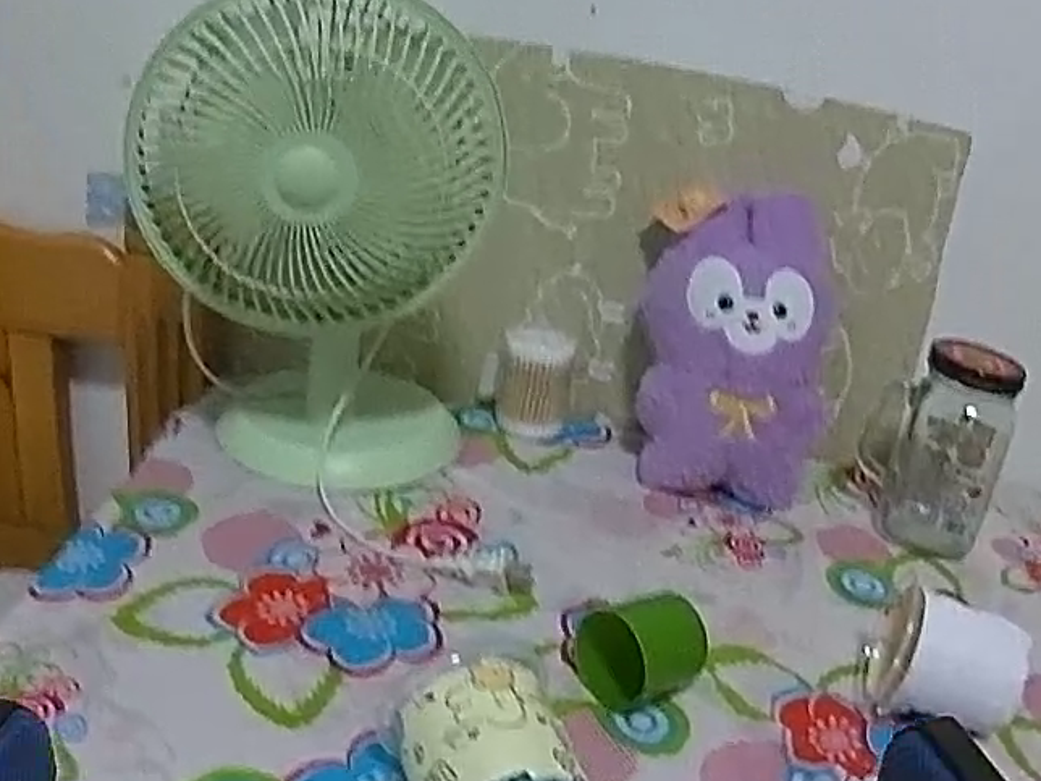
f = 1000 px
If you removed whichever of the white cup located at (951, 657) or the green fan located at (311, 251) is further left in the image, which would remain? The white cup.
If the green fan located at (311, 251) and the yellow patterned cup located at (490, 767) were towed in a line straight toward the camera, would the yellow patterned cup located at (490, 767) be in front? Yes.
Which way should the camera turn, left or right, for the green fan located at (311, 251) to still be visible after whatever is at the centre of the current view has left the frame? Left.
Which way, left or right in the camera's view, would the purple plush toy located at (739, 348) move if kicked on the side turned away from the yellow patterned cup located at (490, 767)? Left.
Scrolling through this picture from its upper end, which of the green cup located at (642, 652) or the purple plush toy located at (739, 348) do you come across first? The purple plush toy.
